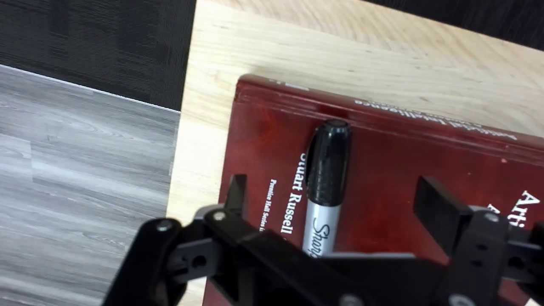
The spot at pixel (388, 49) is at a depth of 8in.
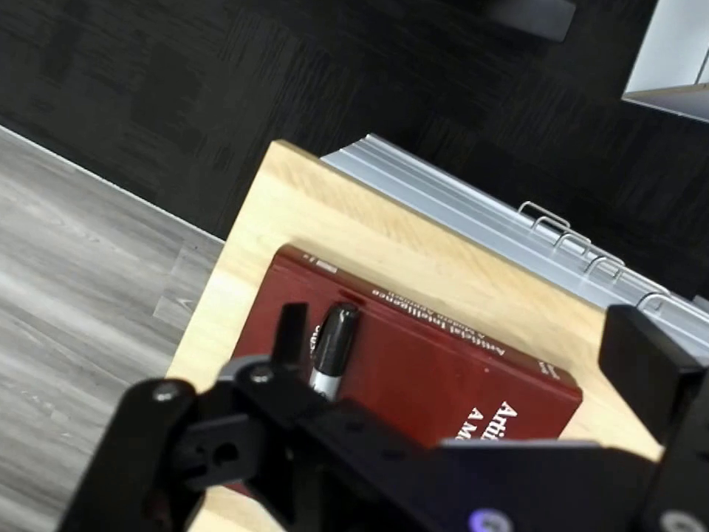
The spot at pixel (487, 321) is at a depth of 16in.
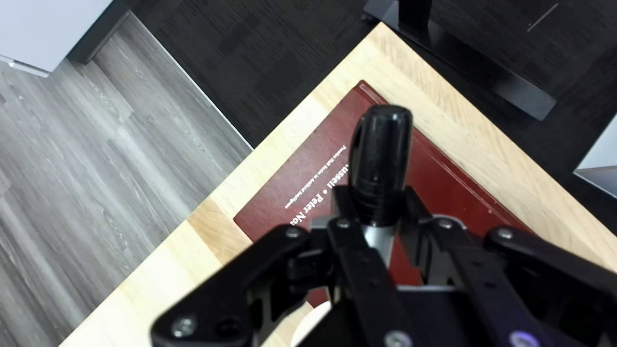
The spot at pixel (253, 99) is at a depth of 53in.
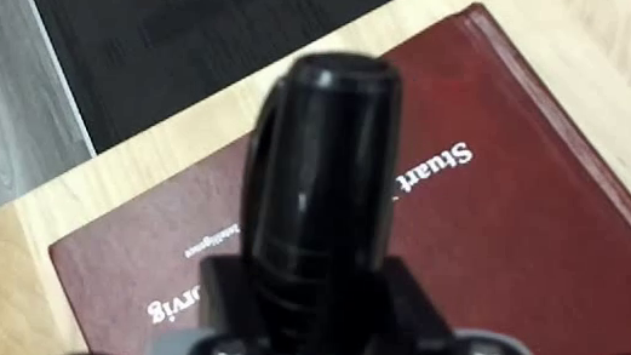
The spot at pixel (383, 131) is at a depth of 6in.
